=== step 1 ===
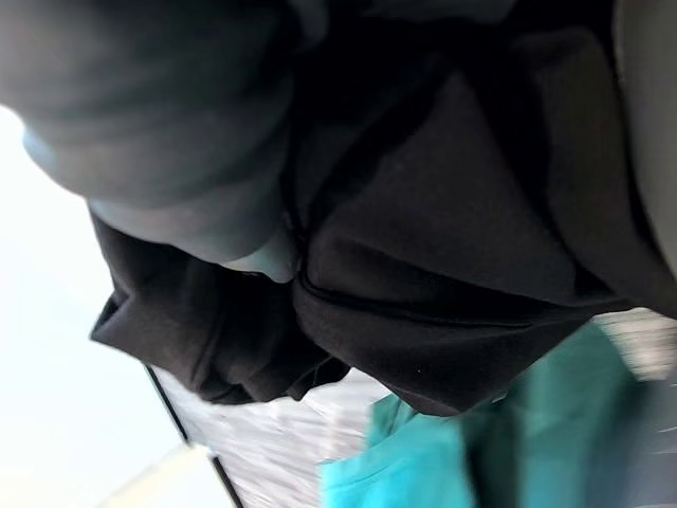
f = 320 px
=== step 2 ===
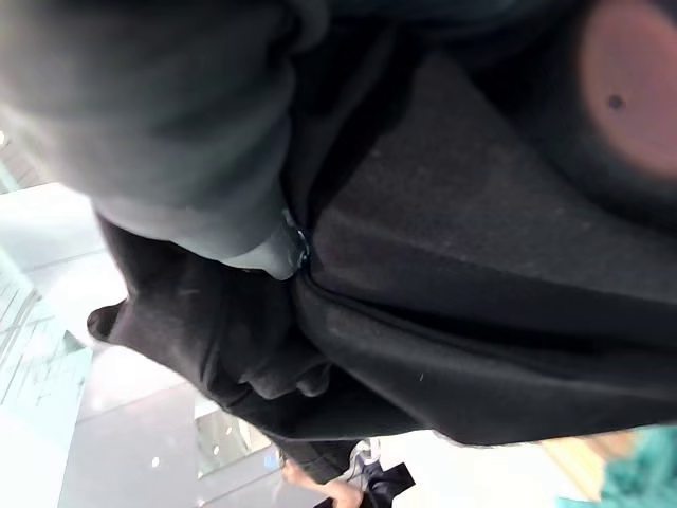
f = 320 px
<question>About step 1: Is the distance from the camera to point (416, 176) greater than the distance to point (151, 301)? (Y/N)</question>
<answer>N</answer>
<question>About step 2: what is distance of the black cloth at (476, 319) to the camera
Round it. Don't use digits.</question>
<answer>eight centimetres</answer>
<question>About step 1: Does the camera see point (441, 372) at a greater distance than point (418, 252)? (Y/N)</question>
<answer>Y</answer>
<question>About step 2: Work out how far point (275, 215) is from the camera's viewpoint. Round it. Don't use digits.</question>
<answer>eight centimetres</answer>
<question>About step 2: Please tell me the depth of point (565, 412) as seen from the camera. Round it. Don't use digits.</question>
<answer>eight centimetres</answer>
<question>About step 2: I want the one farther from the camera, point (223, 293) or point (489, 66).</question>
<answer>point (223, 293)</answer>
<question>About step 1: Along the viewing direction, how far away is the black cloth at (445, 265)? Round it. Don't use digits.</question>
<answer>eight centimetres</answer>
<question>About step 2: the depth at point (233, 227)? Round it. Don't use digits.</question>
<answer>seven centimetres</answer>
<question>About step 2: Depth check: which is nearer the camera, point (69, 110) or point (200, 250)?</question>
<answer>point (69, 110)</answer>
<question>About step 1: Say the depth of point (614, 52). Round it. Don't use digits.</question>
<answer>five centimetres</answer>
